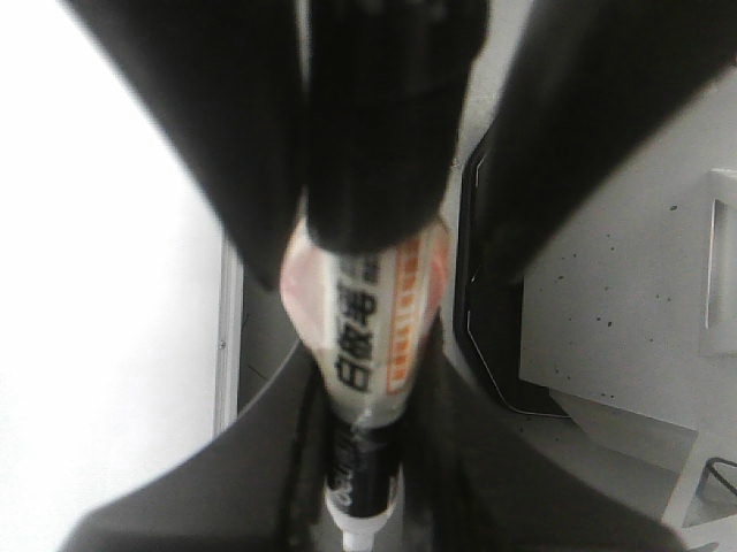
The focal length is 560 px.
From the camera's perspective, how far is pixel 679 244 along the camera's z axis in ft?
1.677

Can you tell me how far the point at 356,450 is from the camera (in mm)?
104

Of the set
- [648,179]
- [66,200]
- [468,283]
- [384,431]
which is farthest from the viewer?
[468,283]

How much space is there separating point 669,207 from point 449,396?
0.514 meters

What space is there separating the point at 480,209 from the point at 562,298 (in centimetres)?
69.4

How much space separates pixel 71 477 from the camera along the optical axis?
0.307 metres

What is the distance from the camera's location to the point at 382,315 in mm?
87

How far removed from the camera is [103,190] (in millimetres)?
315

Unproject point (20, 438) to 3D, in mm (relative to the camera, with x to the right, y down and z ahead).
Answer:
(-176, 95, 286)

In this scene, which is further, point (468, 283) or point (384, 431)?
point (468, 283)

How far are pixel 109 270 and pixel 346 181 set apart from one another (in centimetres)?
28.4

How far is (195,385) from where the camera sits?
36.8 cm

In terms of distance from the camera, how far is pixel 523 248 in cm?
6.6

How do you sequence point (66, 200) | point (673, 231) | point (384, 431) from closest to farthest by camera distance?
1. point (384, 431)
2. point (66, 200)
3. point (673, 231)

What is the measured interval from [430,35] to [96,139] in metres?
0.294

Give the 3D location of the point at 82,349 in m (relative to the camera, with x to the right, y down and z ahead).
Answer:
(-0.156, 0.054, 0.309)

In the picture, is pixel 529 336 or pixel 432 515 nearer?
pixel 432 515

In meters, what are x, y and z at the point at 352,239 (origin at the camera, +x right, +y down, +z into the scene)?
(-0.002, -0.002, 0.080)

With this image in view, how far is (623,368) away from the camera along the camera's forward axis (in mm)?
584

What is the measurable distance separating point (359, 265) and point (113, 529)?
43mm

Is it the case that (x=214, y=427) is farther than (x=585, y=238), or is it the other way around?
(x=585, y=238)

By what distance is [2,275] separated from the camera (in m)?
0.277

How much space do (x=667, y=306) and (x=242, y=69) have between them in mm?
556
